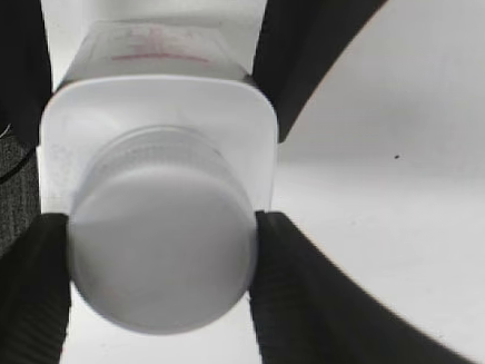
Is the bottle at x=160, y=105 within the 50 millimeters mark from the gripper's fingertips when measured in a straight line? Reply YES or NO. YES.
camera frame: the location of the bottle at x=160, y=105 relative to the cap at x=162, y=256, as left/right, up/down, forward/back distances? 1 millimeter left, 32 millimeters up, 15 millimeters forward.
